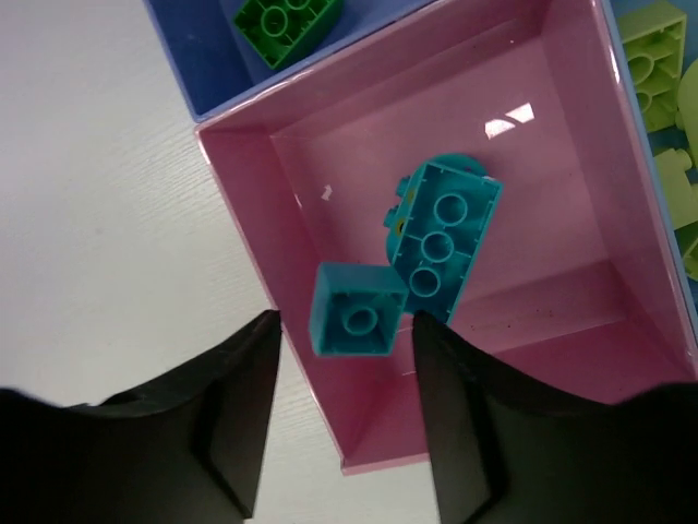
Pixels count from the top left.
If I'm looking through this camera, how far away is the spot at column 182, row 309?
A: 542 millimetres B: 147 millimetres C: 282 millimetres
C: 282 millimetres
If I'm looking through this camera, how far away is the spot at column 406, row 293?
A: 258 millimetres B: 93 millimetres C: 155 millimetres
C: 155 millimetres
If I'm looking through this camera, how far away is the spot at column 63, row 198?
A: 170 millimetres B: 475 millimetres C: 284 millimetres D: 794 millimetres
C: 284 millimetres
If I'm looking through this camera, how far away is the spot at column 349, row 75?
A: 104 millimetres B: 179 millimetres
B: 179 millimetres
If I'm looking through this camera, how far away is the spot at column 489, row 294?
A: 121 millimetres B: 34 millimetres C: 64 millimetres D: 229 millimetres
D: 229 millimetres
